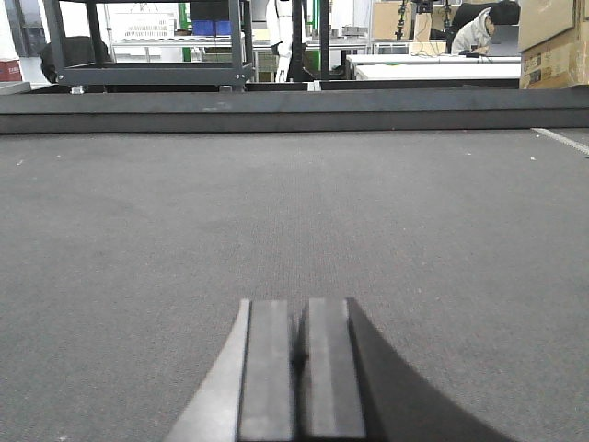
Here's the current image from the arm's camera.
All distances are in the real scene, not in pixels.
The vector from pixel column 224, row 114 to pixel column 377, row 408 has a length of 91.9 centimetres.
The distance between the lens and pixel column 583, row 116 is 90.6 centimetres.
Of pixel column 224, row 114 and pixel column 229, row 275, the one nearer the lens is pixel column 229, row 275.
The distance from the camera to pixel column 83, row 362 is 32.8 centimetres.
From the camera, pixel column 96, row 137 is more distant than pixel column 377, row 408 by 87.5 centimetres.
